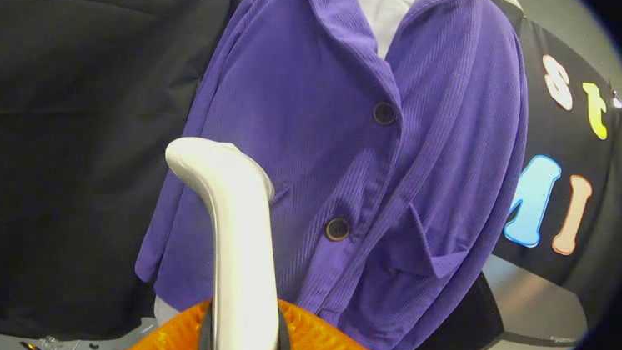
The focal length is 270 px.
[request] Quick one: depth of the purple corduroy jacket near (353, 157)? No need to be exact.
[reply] ~9 inches.
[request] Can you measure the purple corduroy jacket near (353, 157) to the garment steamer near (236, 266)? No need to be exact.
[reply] ~6 inches.
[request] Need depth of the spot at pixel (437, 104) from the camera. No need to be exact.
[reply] ~9 inches.
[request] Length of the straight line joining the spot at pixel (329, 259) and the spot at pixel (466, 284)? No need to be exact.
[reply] ~7 inches.
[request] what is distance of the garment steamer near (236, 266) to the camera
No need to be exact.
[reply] ~5 inches.
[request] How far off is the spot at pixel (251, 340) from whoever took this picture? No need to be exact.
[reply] ~4 inches.
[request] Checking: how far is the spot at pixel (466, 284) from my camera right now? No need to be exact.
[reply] ~9 inches.
